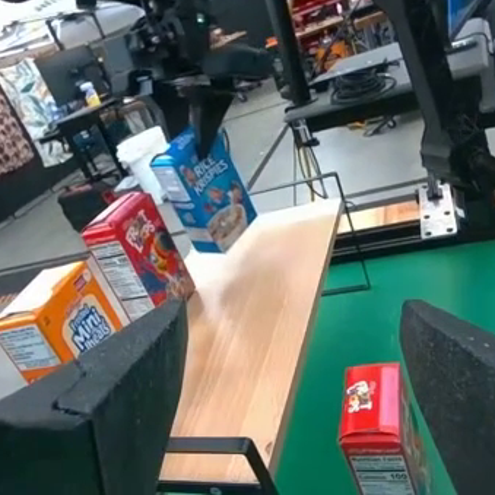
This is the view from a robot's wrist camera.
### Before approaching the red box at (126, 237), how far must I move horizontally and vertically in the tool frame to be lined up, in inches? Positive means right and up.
(-5.0, -3.7)

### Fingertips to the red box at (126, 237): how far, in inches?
13.9

